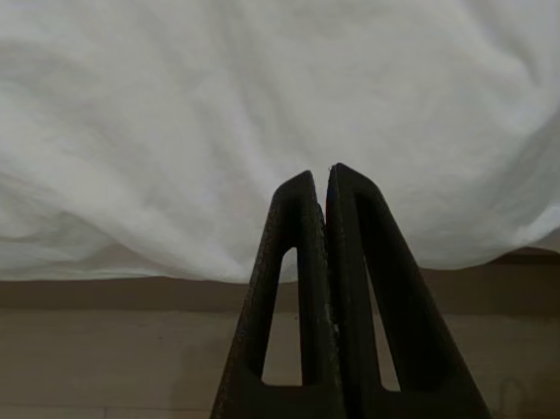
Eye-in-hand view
<question>If you measured from the camera, would pixel column 152, row 416 or pixel column 266, row 92 be closer?</question>
<answer>Pixel column 266, row 92.</answer>
<question>Where along the depth axis is pixel column 226, row 307, counting from the camera?</question>
<answer>33.0 inches.</answer>
<question>what's the real distance pixel column 439, row 152 to pixel column 316, row 26</question>
<answer>3.6 inches.</answer>
<question>Does the gap between the lens and pixel column 56, row 167 exceed 6 inches? Return a boolean.</question>
<answer>True</answer>
<question>How far are pixel column 226, row 307 and pixel column 554, row 140 from each other?</question>
<answer>22.1 inches.</answer>
<question>Estimate the camera's range to pixel column 439, row 152.</question>
<answer>13.6 inches.</answer>
<question>Report the depth value at pixel column 554, row 140.</question>
<answer>13.6 inches.</answer>
<question>Estimate the distance from the camera to pixel column 316, row 26.</question>
<answer>13.2 inches.</answer>
